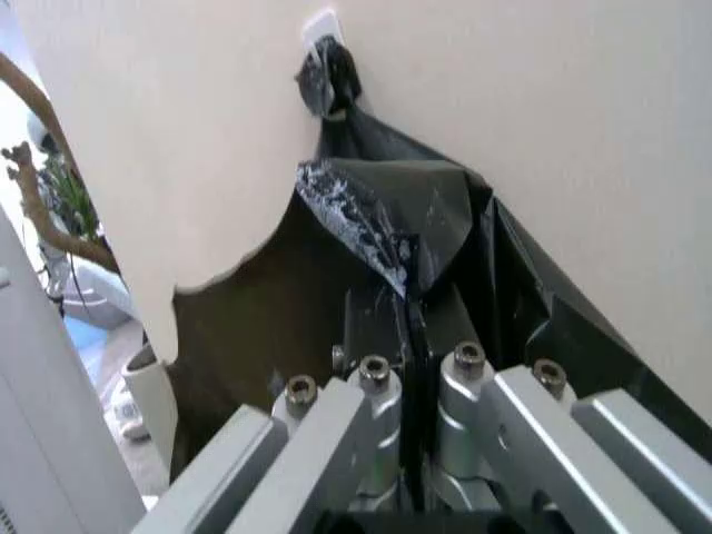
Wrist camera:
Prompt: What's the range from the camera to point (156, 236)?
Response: It's about 651 millimeters away.

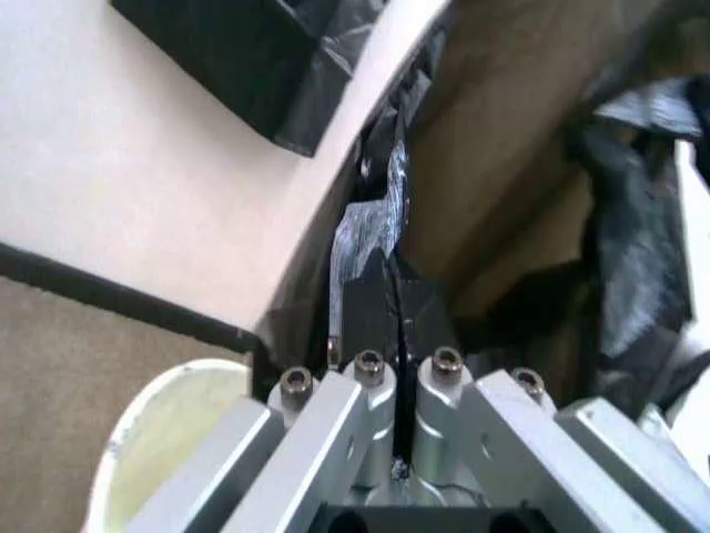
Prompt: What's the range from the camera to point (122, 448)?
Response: It's about 323 millimeters away.

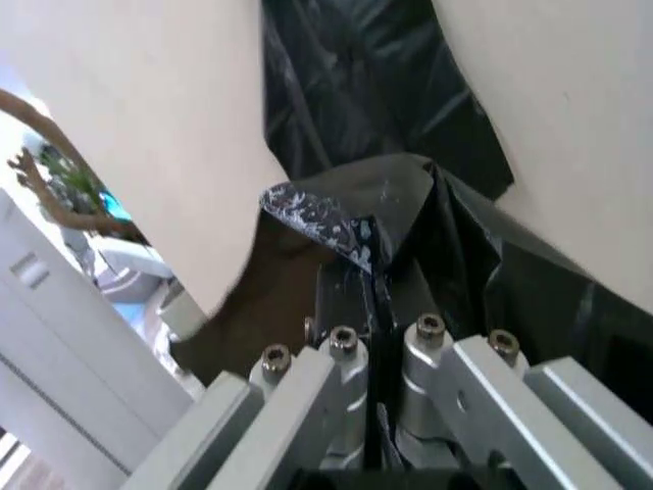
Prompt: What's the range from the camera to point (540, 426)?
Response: It's about 60 millimeters away.

